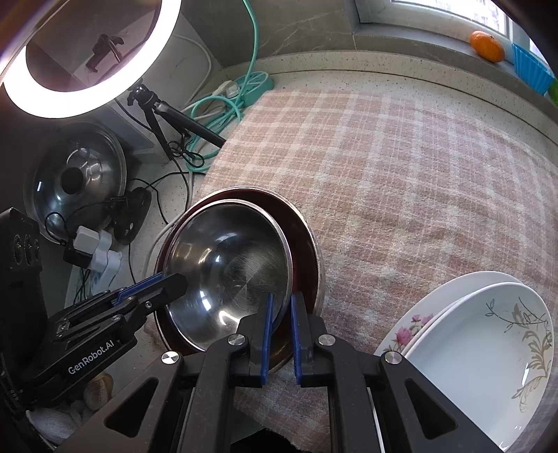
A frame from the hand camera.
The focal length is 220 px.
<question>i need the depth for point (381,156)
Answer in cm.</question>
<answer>About 20.0 centimeters</answer>
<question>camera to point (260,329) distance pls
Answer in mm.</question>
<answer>About 85 millimeters</answer>
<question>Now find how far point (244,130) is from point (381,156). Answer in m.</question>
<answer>About 0.197 meters</answer>
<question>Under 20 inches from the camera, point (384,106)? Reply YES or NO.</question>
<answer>YES</answer>
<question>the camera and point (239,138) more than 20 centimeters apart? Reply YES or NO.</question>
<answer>YES</answer>
